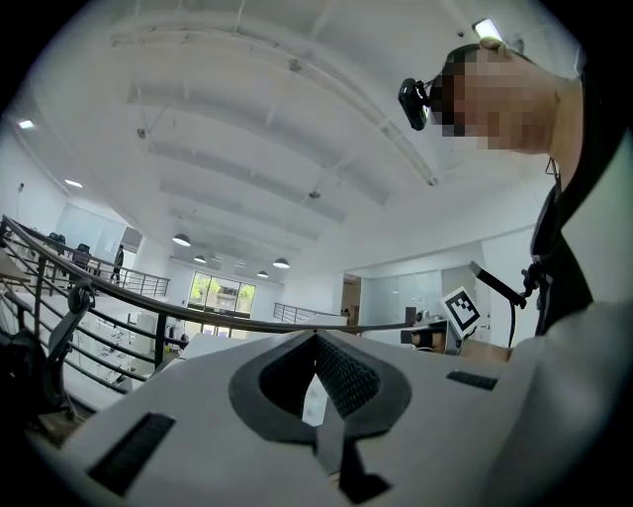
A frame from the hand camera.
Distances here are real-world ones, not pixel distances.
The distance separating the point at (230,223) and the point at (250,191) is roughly 2.01 metres.
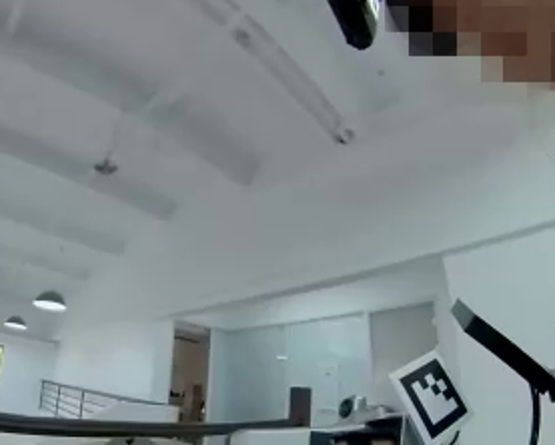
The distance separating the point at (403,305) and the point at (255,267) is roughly 2.37 metres.
